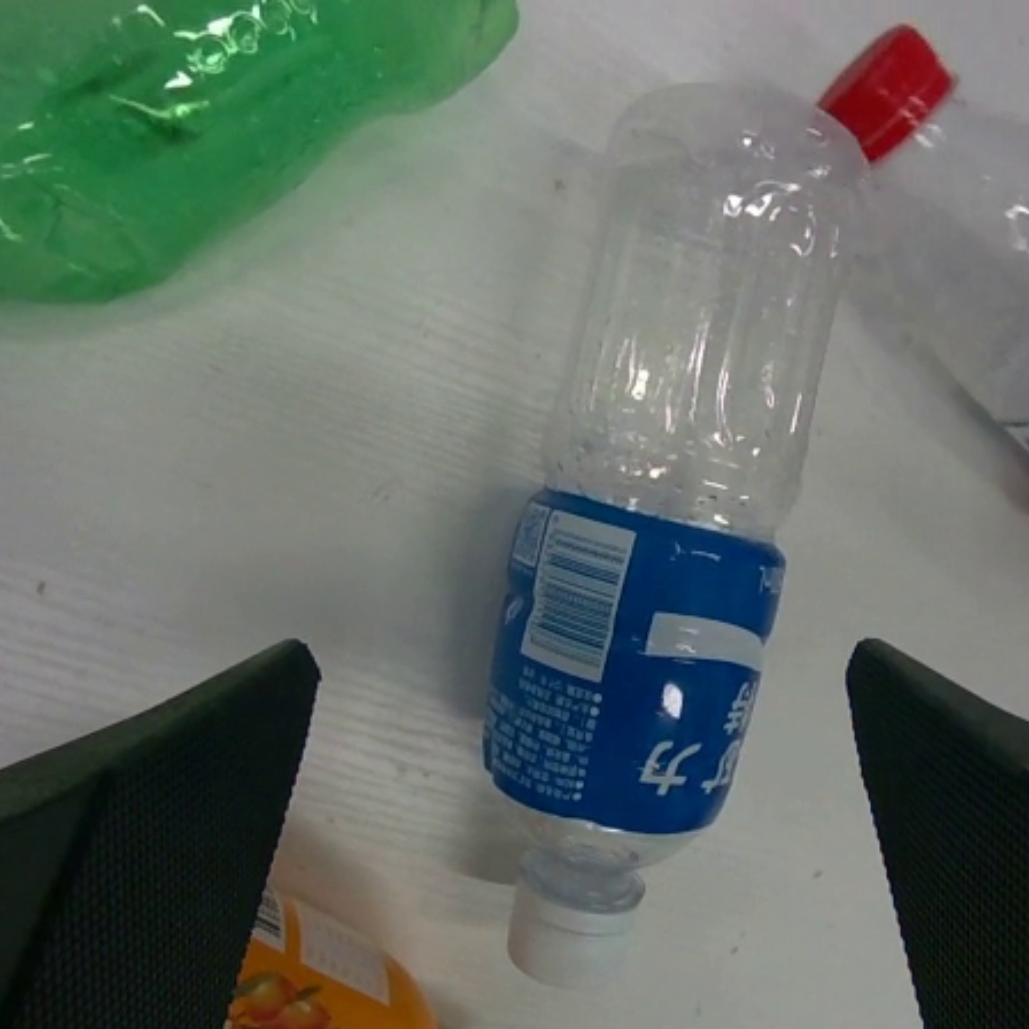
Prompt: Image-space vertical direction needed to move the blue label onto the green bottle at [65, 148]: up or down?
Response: up

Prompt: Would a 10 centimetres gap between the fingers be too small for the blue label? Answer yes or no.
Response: no

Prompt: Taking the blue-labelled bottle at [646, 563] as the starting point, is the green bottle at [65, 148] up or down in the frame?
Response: up

